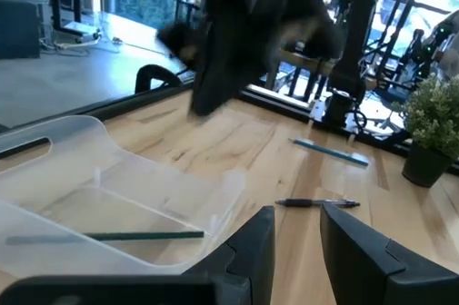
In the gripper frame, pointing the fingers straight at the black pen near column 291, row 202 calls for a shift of 1.9 cm to the right and 13.2 cm down.
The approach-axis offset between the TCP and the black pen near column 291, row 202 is 27.1 cm.
